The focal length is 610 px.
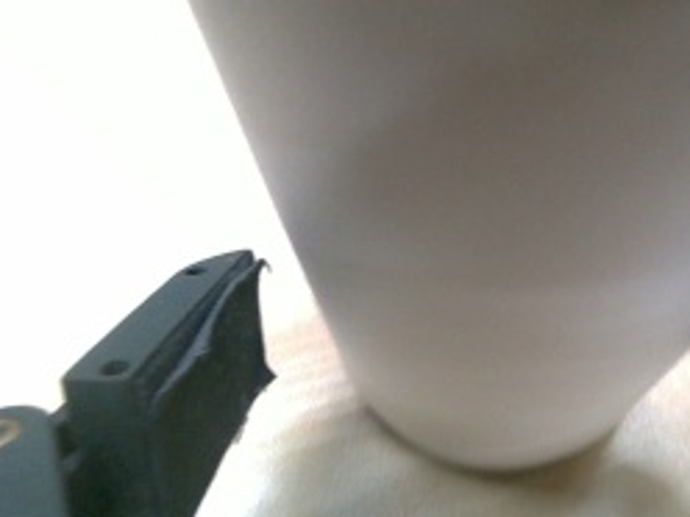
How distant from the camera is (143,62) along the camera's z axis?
0.21 metres

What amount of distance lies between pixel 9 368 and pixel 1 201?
0.177 ft

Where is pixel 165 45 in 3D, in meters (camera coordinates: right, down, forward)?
(-0.061, -0.073, 0.216)

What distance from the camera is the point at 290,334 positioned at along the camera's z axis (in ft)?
0.45

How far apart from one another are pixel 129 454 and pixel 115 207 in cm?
11.0

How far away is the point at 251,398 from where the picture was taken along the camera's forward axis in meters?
0.10

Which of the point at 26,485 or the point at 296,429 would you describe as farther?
the point at 296,429

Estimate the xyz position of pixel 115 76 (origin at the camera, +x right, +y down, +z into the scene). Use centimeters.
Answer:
(-7.3, -5.9, 20.6)

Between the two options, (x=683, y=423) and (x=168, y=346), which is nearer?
(x=168, y=346)

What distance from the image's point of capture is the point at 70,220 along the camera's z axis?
0.540ft

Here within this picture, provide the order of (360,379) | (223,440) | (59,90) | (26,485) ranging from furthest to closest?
(59,90) → (360,379) → (223,440) → (26,485)

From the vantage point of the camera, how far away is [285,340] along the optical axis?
0.444 feet

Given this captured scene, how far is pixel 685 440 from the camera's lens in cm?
11.1

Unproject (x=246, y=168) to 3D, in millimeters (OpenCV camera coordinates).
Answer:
(-27, -25, 172)

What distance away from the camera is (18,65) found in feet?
0.70

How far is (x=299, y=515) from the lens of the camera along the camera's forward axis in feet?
0.37

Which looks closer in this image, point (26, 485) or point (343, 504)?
point (26, 485)

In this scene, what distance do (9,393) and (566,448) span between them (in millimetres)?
112

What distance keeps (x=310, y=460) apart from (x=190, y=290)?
49 millimetres

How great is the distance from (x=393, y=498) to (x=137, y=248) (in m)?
0.09

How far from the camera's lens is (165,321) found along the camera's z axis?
0.08 meters

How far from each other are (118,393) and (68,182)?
0.12 meters

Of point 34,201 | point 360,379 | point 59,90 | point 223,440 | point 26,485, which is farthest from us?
point 59,90
